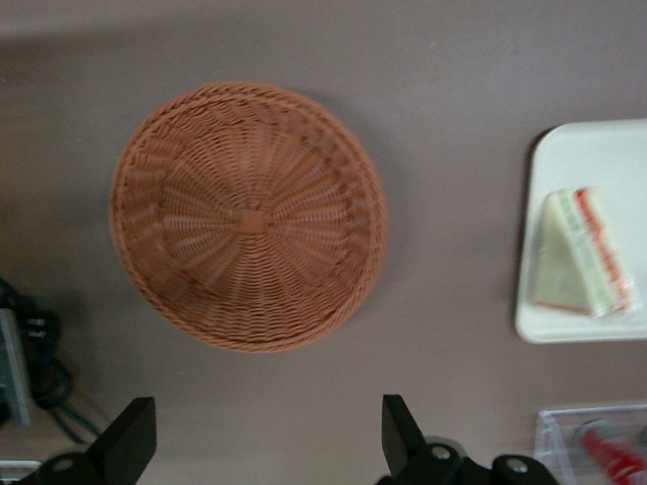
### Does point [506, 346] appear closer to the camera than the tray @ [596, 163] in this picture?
No.

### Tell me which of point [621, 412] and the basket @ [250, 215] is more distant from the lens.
The farther one is point [621, 412].

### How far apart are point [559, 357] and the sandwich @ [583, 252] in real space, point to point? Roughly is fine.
Close to 7 inches.

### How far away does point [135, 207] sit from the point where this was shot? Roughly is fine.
Maybe 17 inches.

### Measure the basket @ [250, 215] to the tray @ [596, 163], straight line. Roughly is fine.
That's roughly 16 inches.

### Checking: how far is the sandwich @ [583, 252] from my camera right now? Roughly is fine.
About 16 inches.

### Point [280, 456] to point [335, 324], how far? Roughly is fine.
Around 10 inches, point to point.

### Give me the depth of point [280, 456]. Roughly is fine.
It's 22 inches away.

